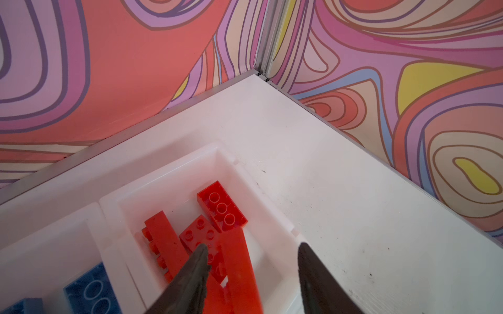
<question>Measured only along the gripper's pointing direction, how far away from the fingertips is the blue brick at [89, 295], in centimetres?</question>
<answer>2.5</answer>
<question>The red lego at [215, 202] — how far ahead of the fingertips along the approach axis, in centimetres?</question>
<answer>10.9</answer>
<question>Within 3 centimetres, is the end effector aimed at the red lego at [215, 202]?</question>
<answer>no</answer>
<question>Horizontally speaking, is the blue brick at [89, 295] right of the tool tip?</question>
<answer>no</answer>
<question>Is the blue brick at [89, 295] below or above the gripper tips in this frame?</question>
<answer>below</answer>
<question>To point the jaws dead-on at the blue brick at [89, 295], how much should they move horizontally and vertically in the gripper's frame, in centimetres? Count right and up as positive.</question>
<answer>-14.0, -8.2</answer>
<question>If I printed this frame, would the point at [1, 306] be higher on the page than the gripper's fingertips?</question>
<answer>no</answer>
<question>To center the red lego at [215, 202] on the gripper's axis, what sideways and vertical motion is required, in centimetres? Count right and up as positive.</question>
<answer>-4.4, -6.0</answer>
